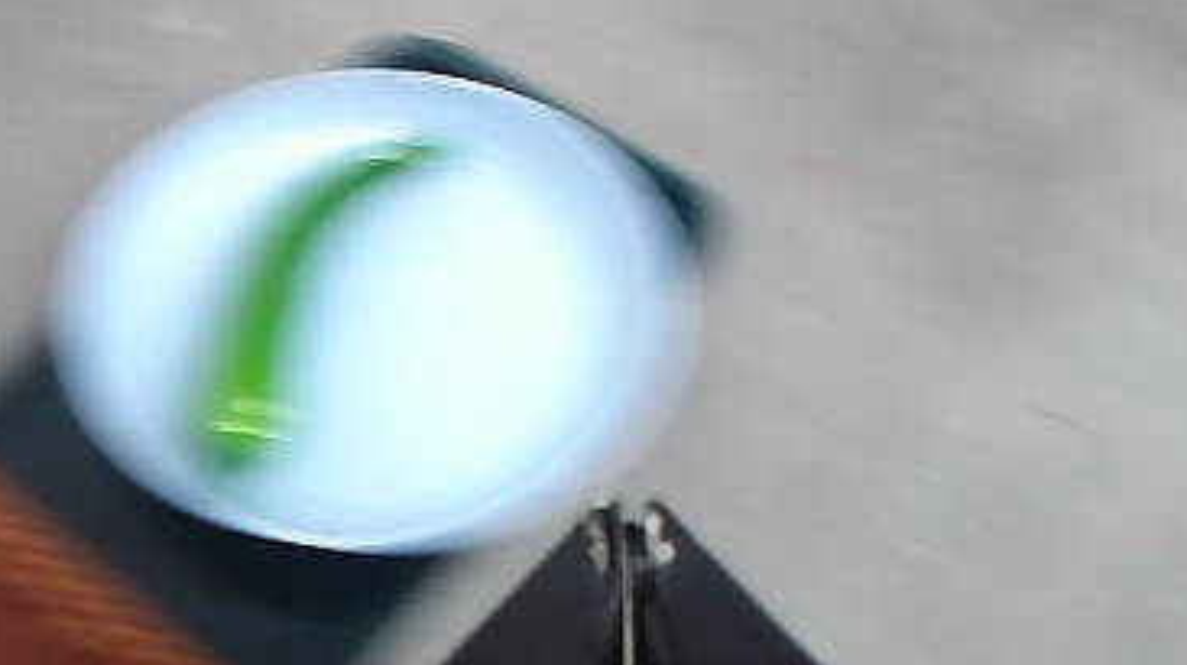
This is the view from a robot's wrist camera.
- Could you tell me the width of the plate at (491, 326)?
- ~0.230 m.
